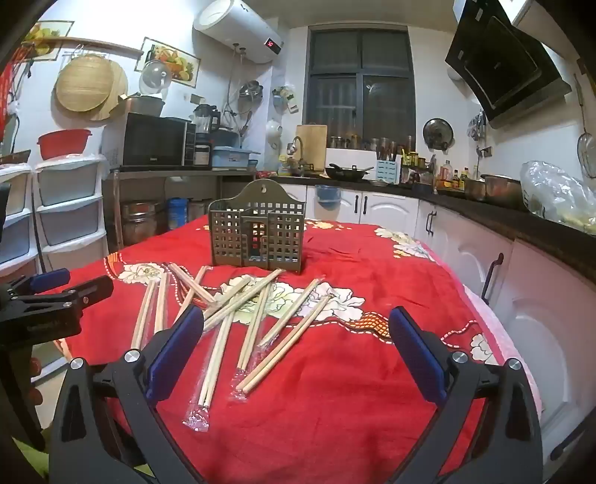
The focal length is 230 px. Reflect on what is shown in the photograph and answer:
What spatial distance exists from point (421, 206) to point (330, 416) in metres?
1.460

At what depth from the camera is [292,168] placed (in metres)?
2.050

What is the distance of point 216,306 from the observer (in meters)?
0.268

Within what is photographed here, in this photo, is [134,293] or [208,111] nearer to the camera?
[134,293]

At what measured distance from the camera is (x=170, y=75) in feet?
3.331

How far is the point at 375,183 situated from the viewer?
155.6 centimetres

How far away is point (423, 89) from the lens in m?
1.547

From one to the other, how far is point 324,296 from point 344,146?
202.8 cm

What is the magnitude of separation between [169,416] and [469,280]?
665mm

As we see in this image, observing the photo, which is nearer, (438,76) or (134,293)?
(134,293)

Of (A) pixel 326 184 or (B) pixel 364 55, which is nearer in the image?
(A) pixel 326 184

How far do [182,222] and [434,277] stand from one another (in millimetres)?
1184

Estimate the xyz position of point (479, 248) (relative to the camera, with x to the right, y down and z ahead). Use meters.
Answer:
(0.474, 0.009, 0.451)

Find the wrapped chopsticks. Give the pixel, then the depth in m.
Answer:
(224,335), 0.223 m

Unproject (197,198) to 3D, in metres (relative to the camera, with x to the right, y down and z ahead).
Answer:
(-0.783, -0.375, 1.681)

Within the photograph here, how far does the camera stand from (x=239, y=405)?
5.52 inches

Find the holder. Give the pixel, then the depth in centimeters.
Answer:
(257, 235), 41.1 centimeters

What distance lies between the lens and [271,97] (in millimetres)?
1850

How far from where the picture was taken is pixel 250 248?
0.414 metres
